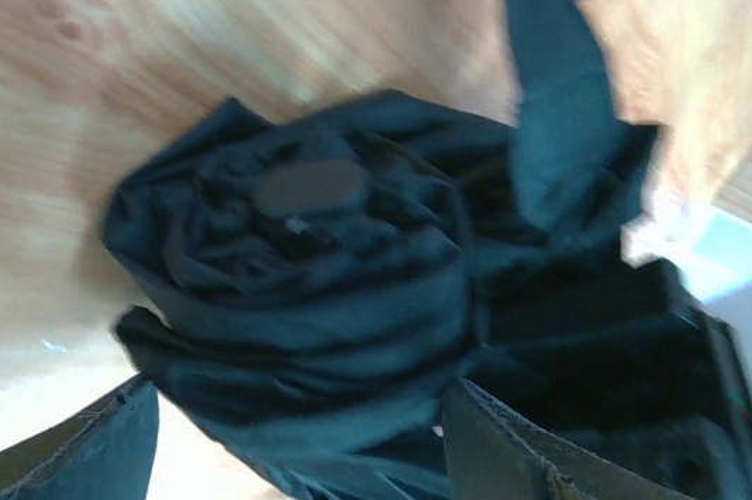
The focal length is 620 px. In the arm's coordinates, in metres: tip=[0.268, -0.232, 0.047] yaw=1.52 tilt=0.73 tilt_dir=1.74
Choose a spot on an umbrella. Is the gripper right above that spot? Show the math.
Umbrella: pixel (330, 240)
Where the gripper would land: (194, 291)
Error right in the image ≈ 0.003 m
Error up in the image ≈ 0.045 m
Image right, in the arm's axes = (cos(yaw), sin(yaw)) = (cos(1.52), sin(1.52)) = (0.051, 0.999)
Image up, in the arm's axes = (-sin(yaw), cos(yaw)) = (-0.999, 0.051)
Move = error right · image right + error up · image up = 0.003 · (0.051, 0.999) + 0.045 · (-0.999, 0.051) = (-0.045, 0.005) m
New position = tip + move = (0.268, -0.232) + (-0.045, 0.005) = (0.223, -0.227) m
Length of the move = √((-0.045)² + 0.005²) = 0.045 m
Lined up (within 0.02 m)? 0.045 ≥ 0.02, so no
